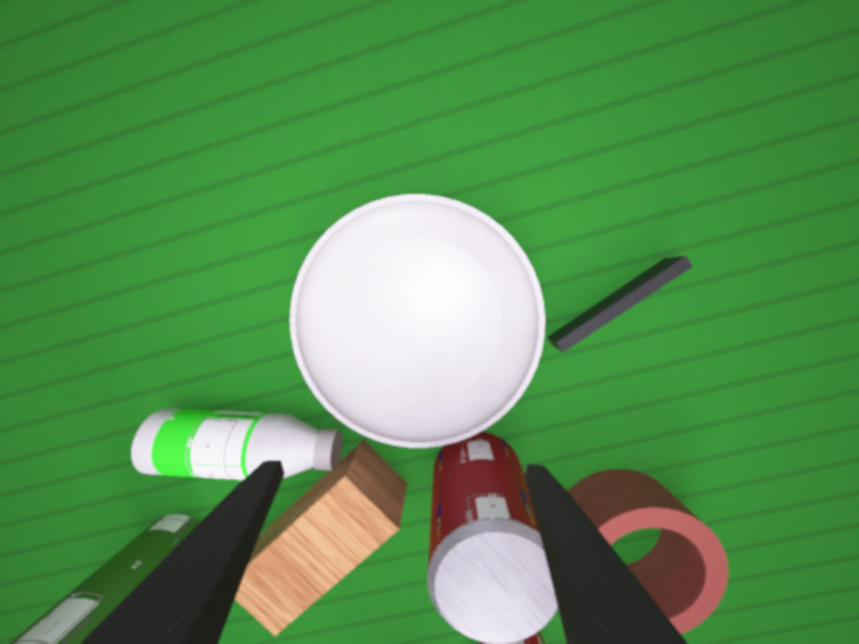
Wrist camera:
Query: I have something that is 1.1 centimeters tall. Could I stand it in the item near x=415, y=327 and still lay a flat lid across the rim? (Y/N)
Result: Y
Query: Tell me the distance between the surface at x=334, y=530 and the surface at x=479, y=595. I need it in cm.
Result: 11.2 centimeters
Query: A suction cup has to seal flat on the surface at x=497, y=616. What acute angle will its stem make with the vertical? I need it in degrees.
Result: 0°
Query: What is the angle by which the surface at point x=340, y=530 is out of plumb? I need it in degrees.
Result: 90°
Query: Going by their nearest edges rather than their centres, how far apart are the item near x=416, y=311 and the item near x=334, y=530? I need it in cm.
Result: 1.6 centimeters
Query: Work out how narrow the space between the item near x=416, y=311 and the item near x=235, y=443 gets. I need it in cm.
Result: 0.9 centimeters
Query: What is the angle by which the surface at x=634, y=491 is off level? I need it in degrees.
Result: 90°
